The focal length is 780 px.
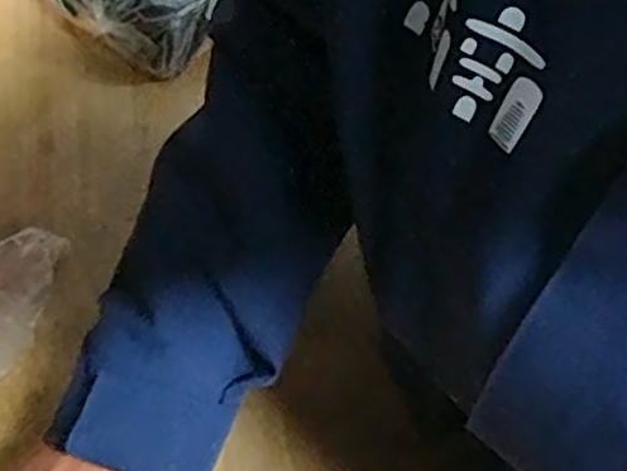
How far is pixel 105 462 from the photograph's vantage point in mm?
364

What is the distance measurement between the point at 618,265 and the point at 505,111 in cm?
5.4

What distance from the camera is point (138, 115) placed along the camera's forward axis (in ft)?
2.077

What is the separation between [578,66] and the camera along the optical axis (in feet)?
0.721

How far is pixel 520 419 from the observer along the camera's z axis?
27.0 cm

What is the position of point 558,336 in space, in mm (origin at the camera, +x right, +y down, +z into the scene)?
(73, 29, 245)

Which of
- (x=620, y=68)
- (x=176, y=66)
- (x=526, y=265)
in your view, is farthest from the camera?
(x=176, y=66)

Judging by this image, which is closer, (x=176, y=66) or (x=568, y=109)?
(x=568, y=109)

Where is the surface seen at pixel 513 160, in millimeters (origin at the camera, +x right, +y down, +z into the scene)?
(61, -23, 239)

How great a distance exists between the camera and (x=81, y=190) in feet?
1.960

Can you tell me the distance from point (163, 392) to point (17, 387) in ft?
0.659

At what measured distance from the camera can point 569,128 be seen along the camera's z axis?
0.737 ft

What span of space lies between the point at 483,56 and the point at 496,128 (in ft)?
0.074

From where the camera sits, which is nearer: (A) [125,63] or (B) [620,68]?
(B) [620,68]

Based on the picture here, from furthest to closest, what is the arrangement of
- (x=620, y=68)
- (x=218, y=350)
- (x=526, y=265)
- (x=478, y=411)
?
(x=218, y=350) → (x=478, y=411) → (x=526, y=265) → (x=620, y=68)

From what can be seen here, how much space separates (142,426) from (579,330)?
0.685 ft

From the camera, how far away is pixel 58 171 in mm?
607

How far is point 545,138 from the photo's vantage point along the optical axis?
230mm

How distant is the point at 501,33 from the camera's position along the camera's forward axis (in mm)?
228

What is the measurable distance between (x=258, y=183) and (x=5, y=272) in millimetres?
239

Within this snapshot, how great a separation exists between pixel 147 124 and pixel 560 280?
17.95 inches

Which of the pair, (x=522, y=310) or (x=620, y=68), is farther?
(x=522, y=310)

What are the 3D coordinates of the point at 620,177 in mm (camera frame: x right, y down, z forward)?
(84, -17, 218)
